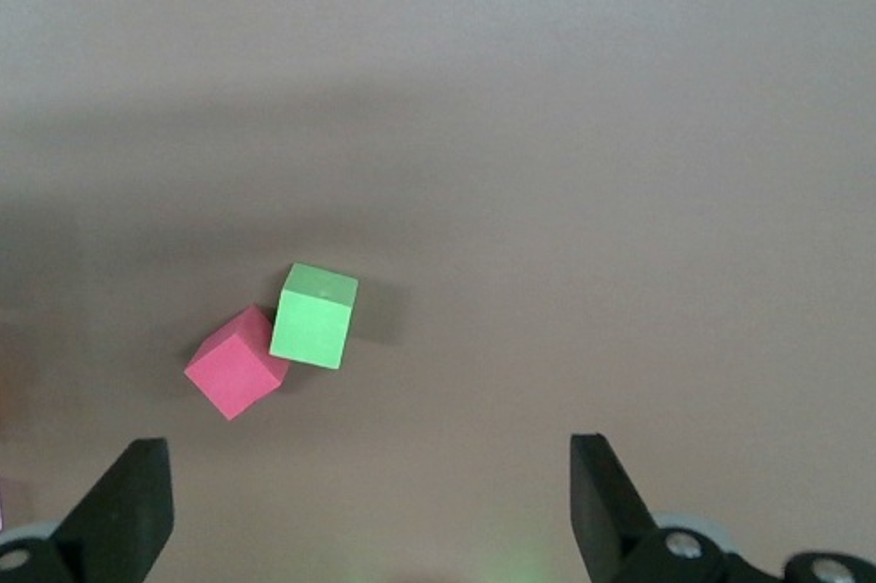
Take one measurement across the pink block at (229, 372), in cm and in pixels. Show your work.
Actual size ≈ 6.9 cm
Opposite edges: (203, 393), (270, 341)
Size in pixels = √((270 − 203)² + (393 − 341)²) = 85 px
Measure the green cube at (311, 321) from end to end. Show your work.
Actual size ≈ 7.8 cm
Opposite edges: (303, 361), (323, 270)
Size in pixels = √((323 − 303)² + (361 − 270)²) = 93 px
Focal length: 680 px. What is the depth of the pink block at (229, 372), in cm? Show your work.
Distance = focal length × actual size / size in pixels = 680 × 6.9 / 85 = 55.2 cm
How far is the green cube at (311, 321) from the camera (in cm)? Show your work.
Distance = focal length × actual size / size in pixels = 680 × 7.8 / 93 = 57.0 cm
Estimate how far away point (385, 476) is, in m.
0.66
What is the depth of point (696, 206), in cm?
58.4
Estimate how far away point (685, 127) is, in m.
0.57
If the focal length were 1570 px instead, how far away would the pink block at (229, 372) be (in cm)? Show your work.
Distance = focal length × actual size / size in pixels = 1570 × 6.9 / 85 = 127.4 cm
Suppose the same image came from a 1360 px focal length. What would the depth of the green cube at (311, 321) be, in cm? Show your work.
Distance = focal length × actual size / size in pixels = 1360 × 7.8 / 93 = 114.1 cm
